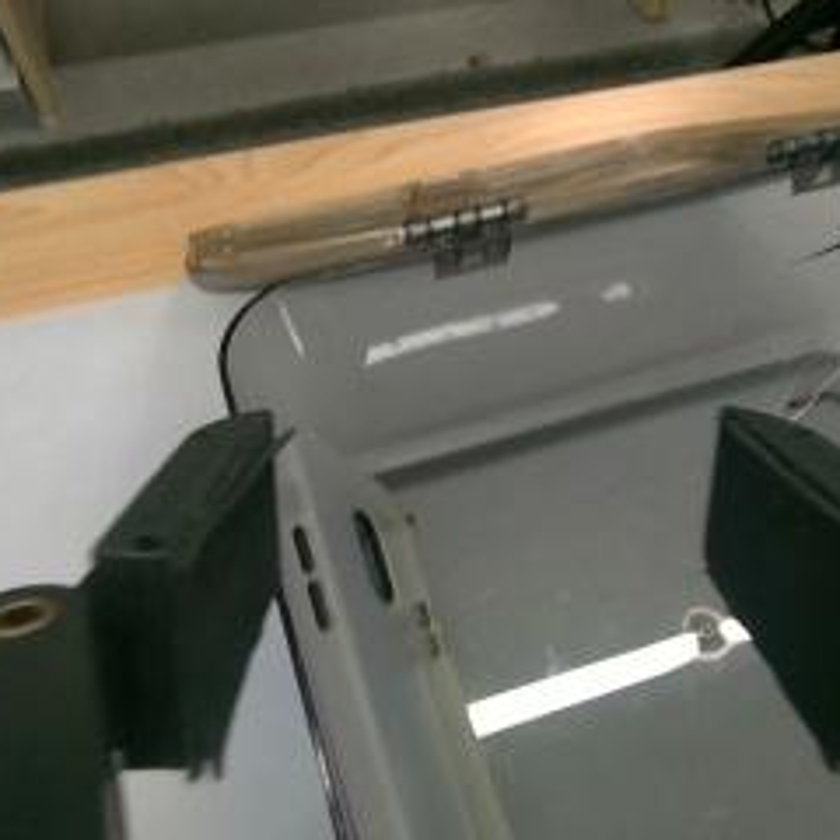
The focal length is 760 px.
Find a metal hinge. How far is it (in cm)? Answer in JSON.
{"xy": [463, 236], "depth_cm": 17.6}
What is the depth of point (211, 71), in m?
1.31
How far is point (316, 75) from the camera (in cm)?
131.5
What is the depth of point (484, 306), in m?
0.20
